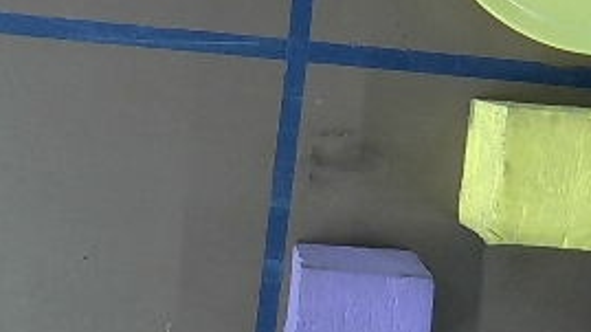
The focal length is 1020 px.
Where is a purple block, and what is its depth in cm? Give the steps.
Pixel: (361, 302)
Edges: (287, 319), (429, 328)
Size in the image = sqrt((429 - 287)^2 + (328 - 319)^2) = 142 px
True size: about 6.2 cm
Distance = focal length * true size / size in the image = 1020 * 6.2 / 142 = 44.5 cm
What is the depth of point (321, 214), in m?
0.492
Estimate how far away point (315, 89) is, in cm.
48.1
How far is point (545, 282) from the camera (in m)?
0.496
